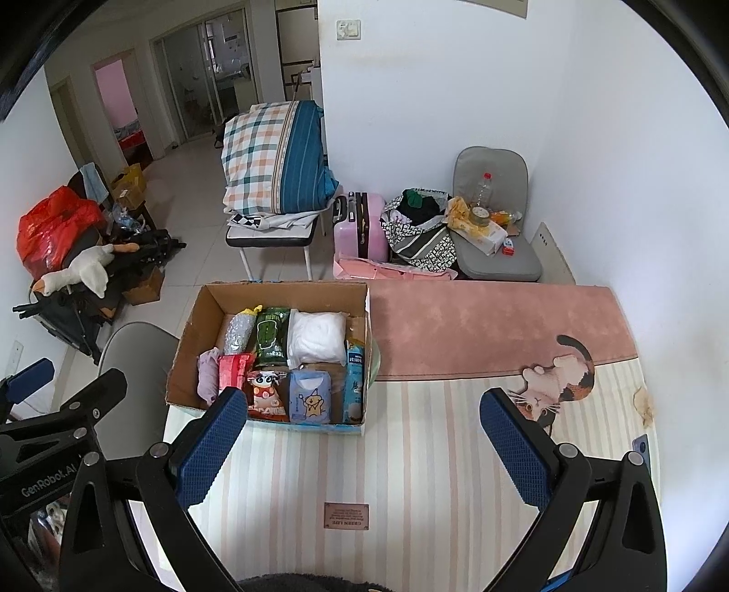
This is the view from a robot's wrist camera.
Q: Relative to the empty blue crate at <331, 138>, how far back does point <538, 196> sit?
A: No empty blue crate visible
